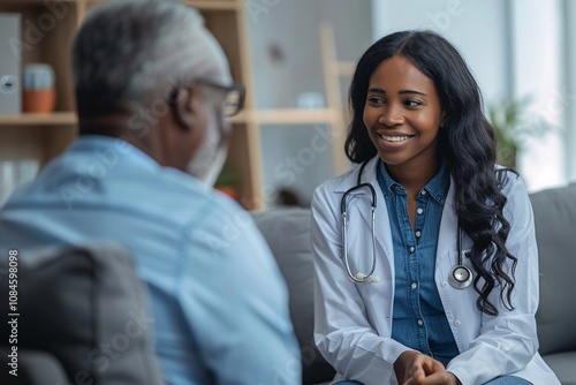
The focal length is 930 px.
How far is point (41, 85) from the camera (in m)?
3.46
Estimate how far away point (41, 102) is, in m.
3.46
